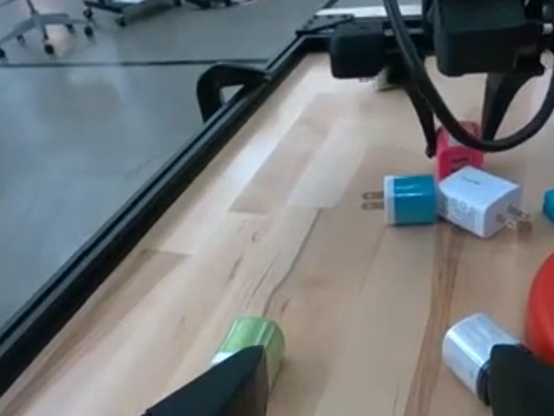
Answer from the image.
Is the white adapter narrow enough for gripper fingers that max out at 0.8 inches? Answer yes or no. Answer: No
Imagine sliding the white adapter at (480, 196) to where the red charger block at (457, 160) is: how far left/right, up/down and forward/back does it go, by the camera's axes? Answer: Left 0.2 inches, up 1.3 inches and forward 1.9 inches
